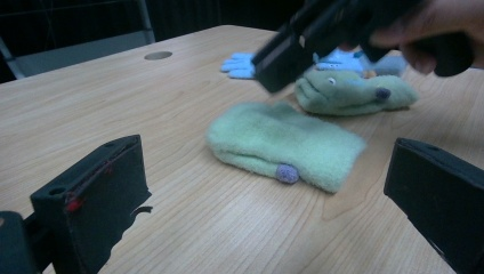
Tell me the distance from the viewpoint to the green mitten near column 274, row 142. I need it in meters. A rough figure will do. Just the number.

0.18

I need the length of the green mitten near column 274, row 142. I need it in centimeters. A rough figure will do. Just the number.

11

